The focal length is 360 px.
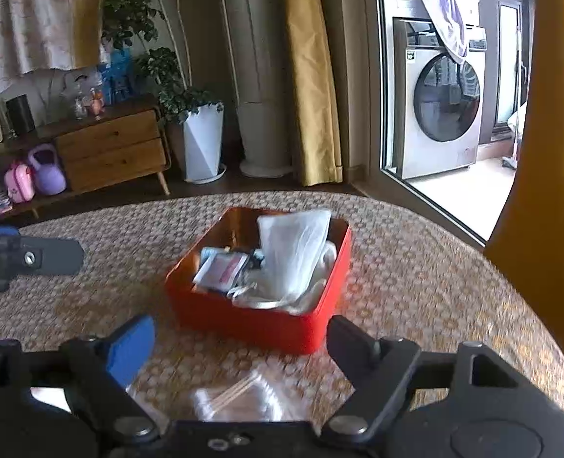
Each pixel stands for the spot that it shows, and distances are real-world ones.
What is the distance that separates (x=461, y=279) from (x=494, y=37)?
1.965m

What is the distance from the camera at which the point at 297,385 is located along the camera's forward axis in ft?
1.118

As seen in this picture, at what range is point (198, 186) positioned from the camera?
1822mm

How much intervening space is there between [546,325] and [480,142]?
1.739 meters

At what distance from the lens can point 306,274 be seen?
0.379 m

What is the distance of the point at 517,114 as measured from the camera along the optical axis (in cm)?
192.6

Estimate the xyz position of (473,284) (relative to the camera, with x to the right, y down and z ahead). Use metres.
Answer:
(0.258, 0.072, 0.438)

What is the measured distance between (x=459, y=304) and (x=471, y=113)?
5.594 feet

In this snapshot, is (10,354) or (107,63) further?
(107,63)

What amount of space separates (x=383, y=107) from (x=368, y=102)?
3.50 inches

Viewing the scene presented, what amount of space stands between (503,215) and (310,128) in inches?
40.25

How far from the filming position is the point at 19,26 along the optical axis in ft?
4.026

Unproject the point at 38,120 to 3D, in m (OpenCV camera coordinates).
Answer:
(-1.308, -0.608, 1.602)

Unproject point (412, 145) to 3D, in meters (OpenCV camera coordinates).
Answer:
(0.652, -0.411, 1.697)

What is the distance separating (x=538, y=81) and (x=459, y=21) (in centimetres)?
122.7

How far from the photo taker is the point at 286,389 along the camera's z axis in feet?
1.088

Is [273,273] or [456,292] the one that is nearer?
[273,273]

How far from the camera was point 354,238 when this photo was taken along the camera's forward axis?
21.47 inches

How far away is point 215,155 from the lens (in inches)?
71.71

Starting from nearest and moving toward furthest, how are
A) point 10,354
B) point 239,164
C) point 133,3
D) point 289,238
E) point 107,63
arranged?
point 10,354, point 289,238, point 133,3, point 107,63, point 239,164

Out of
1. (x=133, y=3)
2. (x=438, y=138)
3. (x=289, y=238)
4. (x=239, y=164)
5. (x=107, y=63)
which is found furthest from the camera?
(x=239, y=164)

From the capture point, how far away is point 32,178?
1497 mm

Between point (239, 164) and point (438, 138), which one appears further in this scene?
point (239, 164)
